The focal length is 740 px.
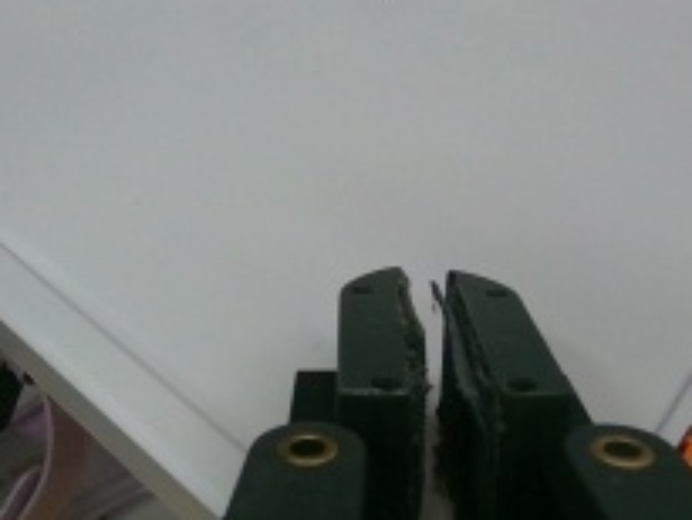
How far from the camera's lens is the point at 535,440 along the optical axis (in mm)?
73

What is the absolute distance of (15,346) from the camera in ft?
0.38

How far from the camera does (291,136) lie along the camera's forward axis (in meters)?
0.15

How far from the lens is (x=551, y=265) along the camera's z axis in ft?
0.42

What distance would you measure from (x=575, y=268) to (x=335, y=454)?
0.249 feet

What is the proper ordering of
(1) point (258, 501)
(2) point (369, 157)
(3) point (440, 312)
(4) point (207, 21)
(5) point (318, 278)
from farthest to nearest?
1. (4) point (207, 21)
2. (2) point (369, 157)
3. (5) point (318, 278)
4. (3) point (440, 312)
5. (1) point (258, 501)

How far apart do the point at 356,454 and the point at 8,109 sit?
0.416 feet

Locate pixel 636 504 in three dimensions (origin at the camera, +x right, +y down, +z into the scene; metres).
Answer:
(0.024, 0.020, 0.059)

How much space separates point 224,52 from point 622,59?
95 millimetres

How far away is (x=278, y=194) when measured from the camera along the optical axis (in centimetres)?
14.1

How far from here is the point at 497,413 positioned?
0.239ft

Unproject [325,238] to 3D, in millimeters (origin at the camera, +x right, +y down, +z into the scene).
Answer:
(-4, -4, 133)

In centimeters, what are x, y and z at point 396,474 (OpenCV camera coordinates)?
(0.5, 2.2, 7.5)

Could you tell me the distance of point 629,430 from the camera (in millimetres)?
70

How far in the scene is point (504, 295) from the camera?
9.3 centimetres

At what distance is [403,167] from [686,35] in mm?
92

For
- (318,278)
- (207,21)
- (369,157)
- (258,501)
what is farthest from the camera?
(207,21)

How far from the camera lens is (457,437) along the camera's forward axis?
86 millimetres

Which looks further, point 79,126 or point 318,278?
point 79,126

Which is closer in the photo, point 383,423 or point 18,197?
point 383,423

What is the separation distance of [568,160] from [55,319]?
102 millimetres

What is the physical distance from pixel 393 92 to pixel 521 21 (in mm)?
48

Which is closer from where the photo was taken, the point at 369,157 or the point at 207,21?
the point at 369,157
